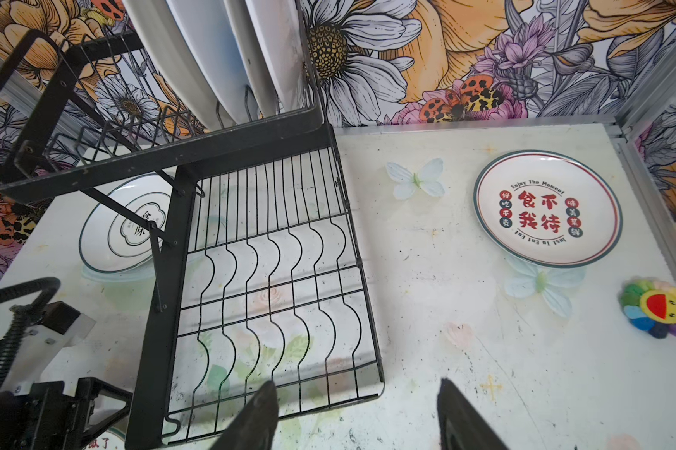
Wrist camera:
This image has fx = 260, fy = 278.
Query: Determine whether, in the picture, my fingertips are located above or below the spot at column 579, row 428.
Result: above
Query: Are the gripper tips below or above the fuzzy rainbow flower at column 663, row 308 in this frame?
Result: below
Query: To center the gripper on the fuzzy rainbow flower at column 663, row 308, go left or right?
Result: right
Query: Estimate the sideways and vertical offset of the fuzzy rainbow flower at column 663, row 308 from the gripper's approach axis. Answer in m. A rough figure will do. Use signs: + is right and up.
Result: (0.38, -0.12)
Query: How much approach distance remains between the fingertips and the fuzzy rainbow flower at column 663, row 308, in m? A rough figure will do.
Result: 0.19
